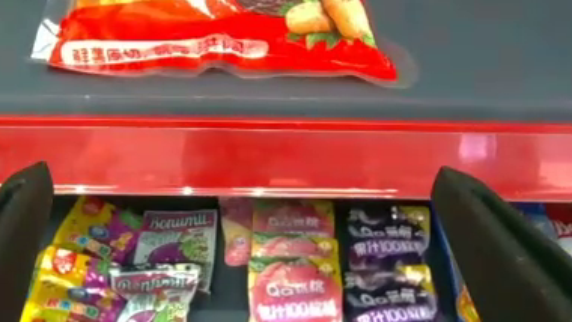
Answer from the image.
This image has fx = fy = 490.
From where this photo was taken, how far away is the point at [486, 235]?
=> Approximately 11.0 centimetres
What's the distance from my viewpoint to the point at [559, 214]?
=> Approximately 76.5 centimetres
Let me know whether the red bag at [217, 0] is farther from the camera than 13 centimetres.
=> Yes
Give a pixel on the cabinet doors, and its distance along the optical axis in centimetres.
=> This photo doesn't show any cabinet doors.
